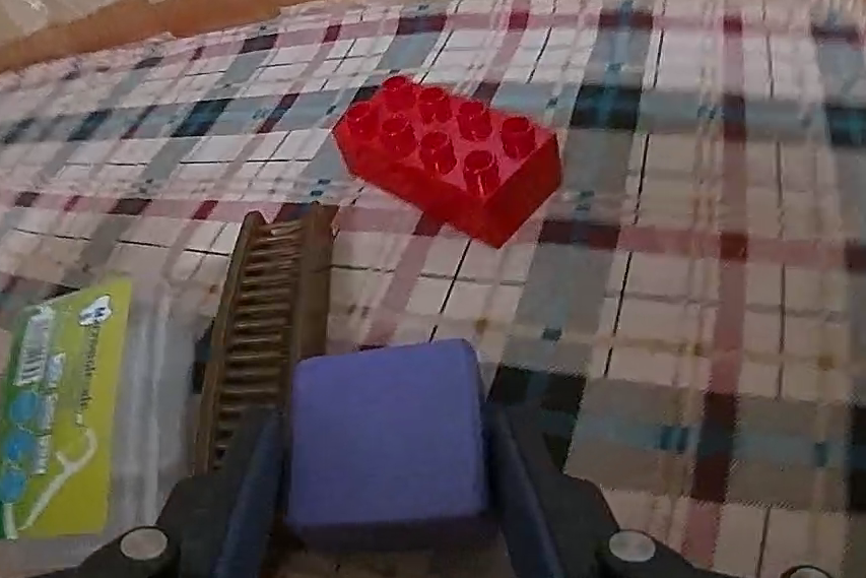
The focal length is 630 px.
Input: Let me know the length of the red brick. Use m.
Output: 0.065
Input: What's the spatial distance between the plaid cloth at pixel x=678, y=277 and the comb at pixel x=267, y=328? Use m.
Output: 0.104
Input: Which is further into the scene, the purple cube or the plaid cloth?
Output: plaid cloth
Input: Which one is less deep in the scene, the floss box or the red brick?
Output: floss box
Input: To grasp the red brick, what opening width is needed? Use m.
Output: 0.036
